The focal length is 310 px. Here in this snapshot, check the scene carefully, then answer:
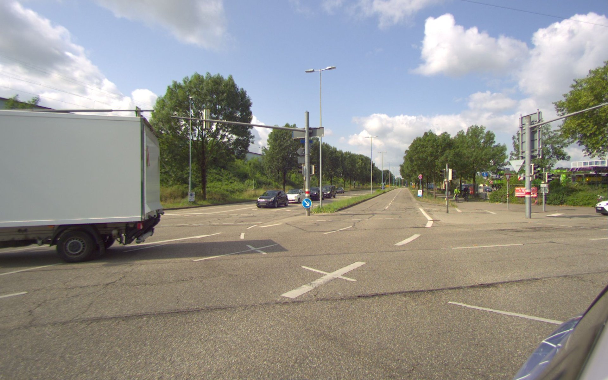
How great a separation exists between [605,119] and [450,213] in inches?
752

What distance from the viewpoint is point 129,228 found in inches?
270

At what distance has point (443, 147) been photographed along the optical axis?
40.7 metres

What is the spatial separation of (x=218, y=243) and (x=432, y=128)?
1441 inches

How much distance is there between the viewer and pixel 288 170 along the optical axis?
6014 cm

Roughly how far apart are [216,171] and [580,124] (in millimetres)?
45377

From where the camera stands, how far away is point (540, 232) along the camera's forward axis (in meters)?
11.8

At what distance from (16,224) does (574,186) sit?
39656 mm

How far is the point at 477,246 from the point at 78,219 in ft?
33.2

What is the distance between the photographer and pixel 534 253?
26.3 feet

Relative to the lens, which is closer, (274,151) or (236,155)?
(236,155)

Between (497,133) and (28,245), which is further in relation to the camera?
(497,133)

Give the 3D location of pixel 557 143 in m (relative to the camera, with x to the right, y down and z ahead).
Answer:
(23.93, -3.82, 29.20)

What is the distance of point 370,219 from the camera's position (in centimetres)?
1713

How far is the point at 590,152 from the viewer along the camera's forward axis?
3004cm

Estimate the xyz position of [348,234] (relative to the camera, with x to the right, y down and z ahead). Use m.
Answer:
(1.82, 1.73, 11.79)

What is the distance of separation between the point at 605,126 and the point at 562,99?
6408 millimetres

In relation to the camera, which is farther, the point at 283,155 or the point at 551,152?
the point at 283,155

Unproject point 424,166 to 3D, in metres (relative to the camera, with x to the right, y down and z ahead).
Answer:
(16.41, -2.54, 41.47)

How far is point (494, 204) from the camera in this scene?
32.0 meters

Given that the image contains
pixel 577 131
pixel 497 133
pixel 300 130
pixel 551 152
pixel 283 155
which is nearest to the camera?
pixel 300 130

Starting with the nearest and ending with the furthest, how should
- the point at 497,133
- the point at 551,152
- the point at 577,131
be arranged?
the point at 551,152 < the point at 577,131 < the point at 497,133

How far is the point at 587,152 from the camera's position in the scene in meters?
29.9
